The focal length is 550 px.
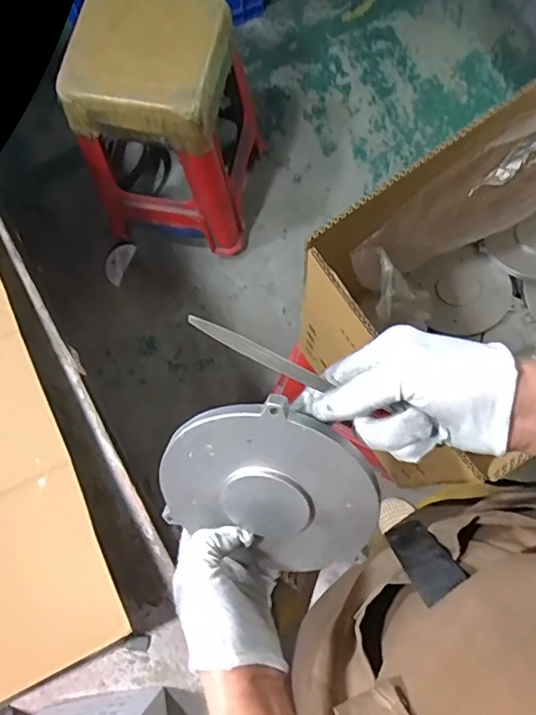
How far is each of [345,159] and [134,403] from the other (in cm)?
99.0

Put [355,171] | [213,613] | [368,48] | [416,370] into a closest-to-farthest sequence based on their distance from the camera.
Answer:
[416,370], [213,613], [355,171], [368,48]

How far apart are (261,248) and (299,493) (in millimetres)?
1333

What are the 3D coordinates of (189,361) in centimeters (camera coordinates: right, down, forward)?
(-21.9, 1.2, 152.7)

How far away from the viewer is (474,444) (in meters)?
0.309

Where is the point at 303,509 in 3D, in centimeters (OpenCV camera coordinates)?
(2.3, 9.7, 34.7)

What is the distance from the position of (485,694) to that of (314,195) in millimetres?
1607

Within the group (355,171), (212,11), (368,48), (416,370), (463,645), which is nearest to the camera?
(463,645)

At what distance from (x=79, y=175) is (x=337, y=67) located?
955 millimetres

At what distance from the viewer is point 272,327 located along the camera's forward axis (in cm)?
147.7

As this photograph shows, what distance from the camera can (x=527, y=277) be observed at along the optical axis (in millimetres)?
787

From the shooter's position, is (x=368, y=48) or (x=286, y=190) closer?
(x=286, y=190)

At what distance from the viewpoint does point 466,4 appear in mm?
2039

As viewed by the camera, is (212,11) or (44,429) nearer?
(44,429)

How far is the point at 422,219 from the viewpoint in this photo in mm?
588

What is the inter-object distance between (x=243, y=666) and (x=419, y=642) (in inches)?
4.51

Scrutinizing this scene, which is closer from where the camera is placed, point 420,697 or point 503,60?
point 420,697

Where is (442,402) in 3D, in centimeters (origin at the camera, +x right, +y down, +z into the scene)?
(9.2, 2.4, 28.8)

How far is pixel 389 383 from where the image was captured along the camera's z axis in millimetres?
297

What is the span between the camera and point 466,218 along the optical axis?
61.6 centimetres

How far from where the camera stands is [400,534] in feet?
1.489

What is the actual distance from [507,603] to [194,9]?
1.304m

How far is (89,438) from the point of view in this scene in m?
0.684
